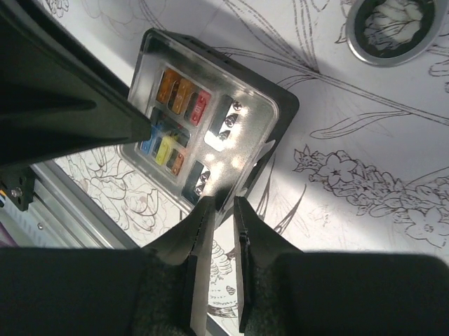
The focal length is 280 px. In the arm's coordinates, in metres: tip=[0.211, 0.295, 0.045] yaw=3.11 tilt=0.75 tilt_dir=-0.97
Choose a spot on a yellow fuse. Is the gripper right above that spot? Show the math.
Yellow fuse: at (165, 146)
Going straight down, the gripper lands at: (218, 201)
Gap right in the image ≈ -0.036 m
Gap up in the image ≈ 0.027 m
Image right, in the arm's axes = (cos(yaw), sin(yaw)) = (cos(3.11), sin(3.11)) = (-1.000, 0.032)
Image up, in the arm's axes = (-sin(yaw), cos(yaw)) = (-0.032, -1.000)
Move = gap right × image right + gap up × image up = -0.036 × (-1.000, 0.032) + 0.027 × (-0.032, -1.000) = (0.035, -0.028) m
Goal = tip + move = (0.211, 0.295) + (0.035, -0.028) = (0.246, 0.267) m
Distance to move = √(0.035² + (-0.028)²) = 0.045 m
Lined up (within 0.02 m)? 0.045 ≥ 0.02, so no
